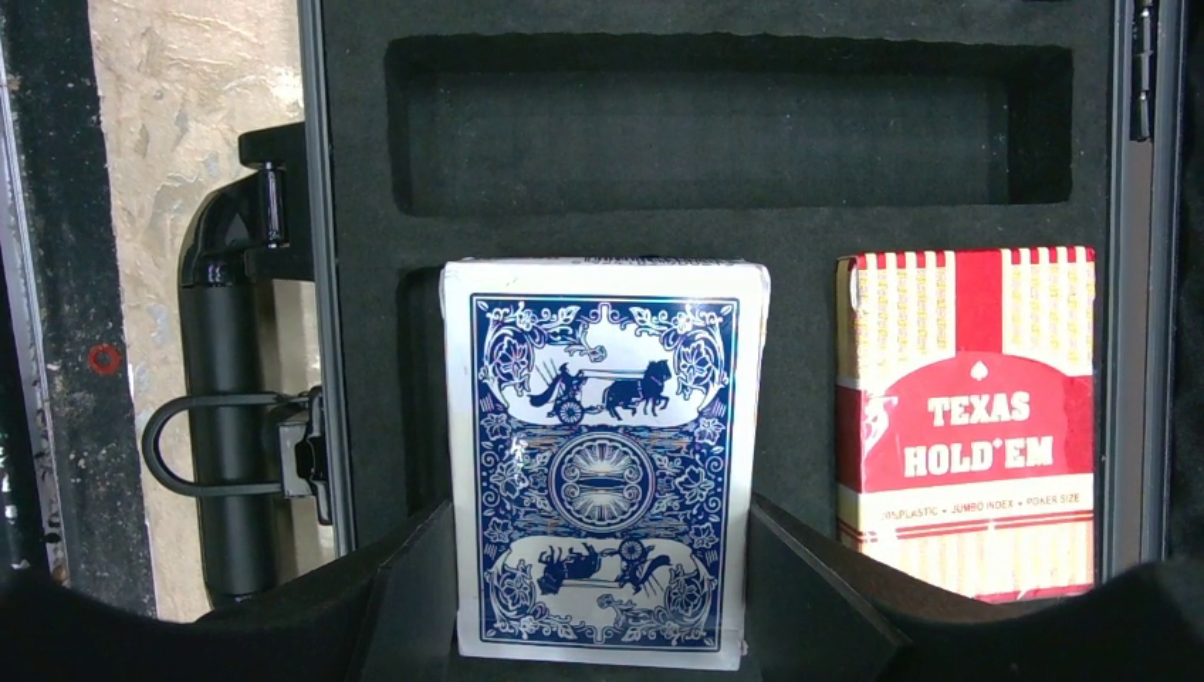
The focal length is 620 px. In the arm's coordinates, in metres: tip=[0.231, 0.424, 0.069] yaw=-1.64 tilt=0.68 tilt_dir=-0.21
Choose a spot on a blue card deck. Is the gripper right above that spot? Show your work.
Blue card deck: at (604, 348)
Where the gripper would land: (603, 500)
Error right in the picture: about -0.002 m
Error up in the picture: about 0.037 m
Picture right, in the arm's axes = (cos(yaw), sin(yaw)) = (cos(-1.64), sin(-1.64)) = (-0.069, -0.998)
Picture up, in the arm's axes = (-sin(yaw), cos(yaw)) = (0.998, -0.069)
Move = error right * picture right + error up * picture up = -0.002 * (-0.069, -0.998) + 0.037 * (0.998, -0.069) = (0.037, -0.001) m
New position = tip + move = (0.231, 0.424) + (0.037, -0.001) = (0.268, 0.423) m
Length of the move = sqrt(0.037^2 + (-0.001)^2) = 0.037 m
Lined up (within 0.02 m)? 0.037 >= 0.02, so no
